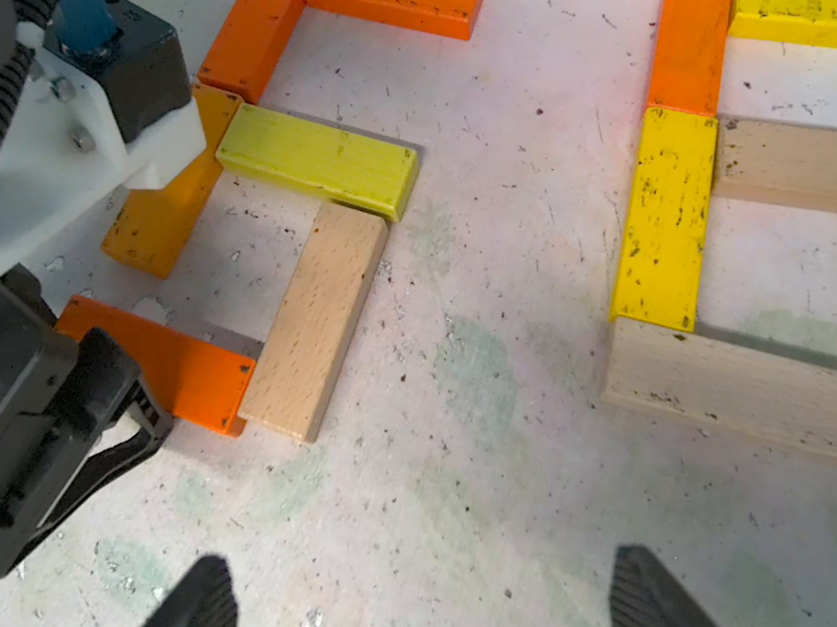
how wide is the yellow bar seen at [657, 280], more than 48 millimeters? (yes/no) No.
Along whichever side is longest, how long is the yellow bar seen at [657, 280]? Estimated 89 millimeters.
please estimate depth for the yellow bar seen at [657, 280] The depth is 235 millimeters.
